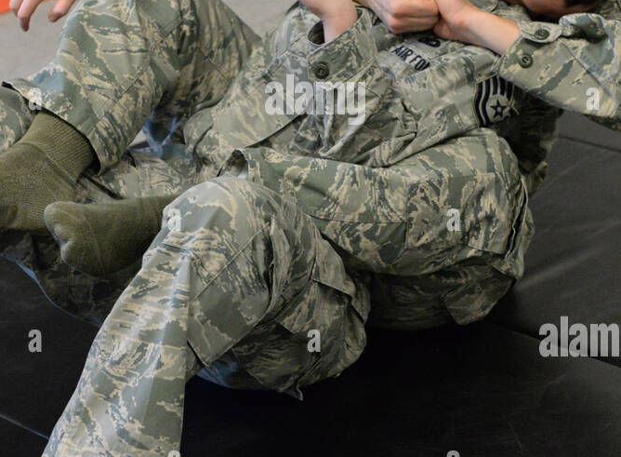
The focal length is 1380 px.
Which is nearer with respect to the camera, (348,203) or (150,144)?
(348,203)

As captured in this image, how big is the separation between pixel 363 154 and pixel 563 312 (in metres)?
0.51

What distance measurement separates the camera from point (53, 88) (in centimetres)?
204

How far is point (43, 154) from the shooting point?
1977mm

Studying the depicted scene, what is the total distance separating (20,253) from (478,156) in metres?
0.69

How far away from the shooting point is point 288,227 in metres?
1.80

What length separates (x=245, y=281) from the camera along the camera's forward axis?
1745mm

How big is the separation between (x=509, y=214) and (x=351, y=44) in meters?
0.36

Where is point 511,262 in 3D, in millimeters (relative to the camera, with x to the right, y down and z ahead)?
(307, 51, 2114)

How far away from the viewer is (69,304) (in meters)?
2.11

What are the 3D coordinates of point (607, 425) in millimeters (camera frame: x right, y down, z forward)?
(436, 289, 2051)

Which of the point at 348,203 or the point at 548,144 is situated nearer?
the point at 348,203

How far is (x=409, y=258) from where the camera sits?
6.59ft

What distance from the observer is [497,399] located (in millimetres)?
2113

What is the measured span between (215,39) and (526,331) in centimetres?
70

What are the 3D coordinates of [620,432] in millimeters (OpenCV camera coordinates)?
(453, 296, 2038)

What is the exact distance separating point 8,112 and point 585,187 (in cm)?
126

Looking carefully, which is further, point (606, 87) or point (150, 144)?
point (150, 144)

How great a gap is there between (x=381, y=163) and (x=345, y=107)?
102 millimetres

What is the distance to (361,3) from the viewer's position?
2.14 meters

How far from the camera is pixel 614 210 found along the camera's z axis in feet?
8.89
